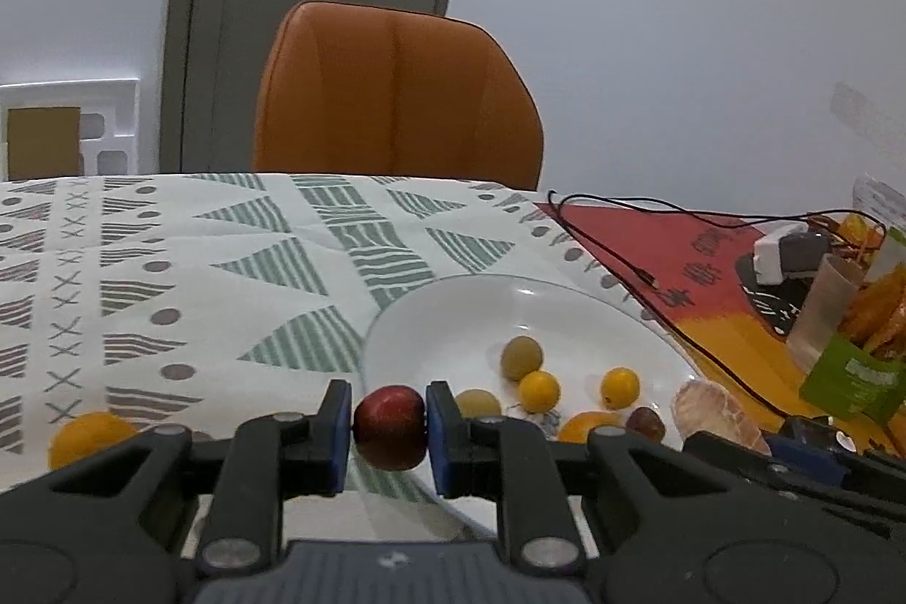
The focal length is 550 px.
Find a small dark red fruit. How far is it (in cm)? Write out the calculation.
Pixel: (391, 415)
Opposite edges: (389, 385), (389, 470)
Size in the image = 470 - 385 = 85 px
True size ≈ 2.1 cm
Distance from the camera = focal length × true size / size in the image = 550 × 2.1 / 85 = 13.6 cm
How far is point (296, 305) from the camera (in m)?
0.344
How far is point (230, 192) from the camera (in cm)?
47.3
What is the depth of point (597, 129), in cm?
115.3
